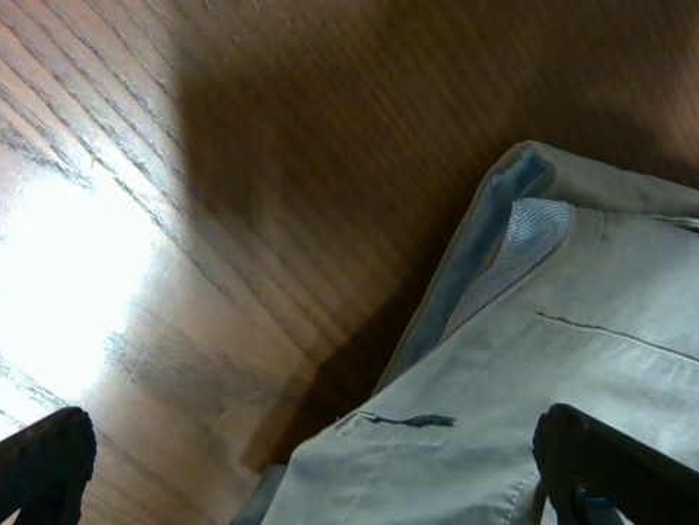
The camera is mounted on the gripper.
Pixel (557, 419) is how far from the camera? Approximately 3.6 in
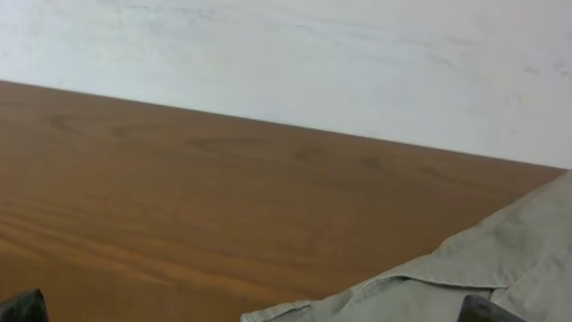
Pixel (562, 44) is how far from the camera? Approximately 20.9 in
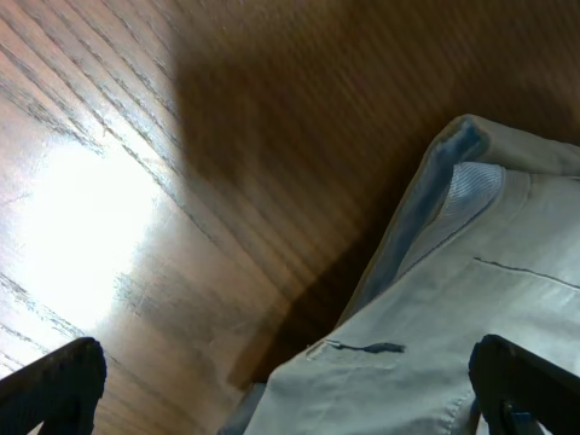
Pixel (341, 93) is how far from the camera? Approximately 5.7 in
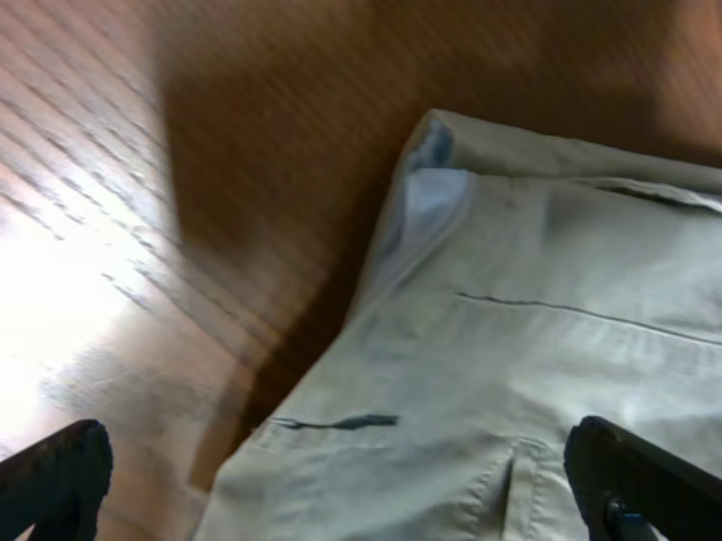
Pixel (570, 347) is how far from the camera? Approximately 7.6 in
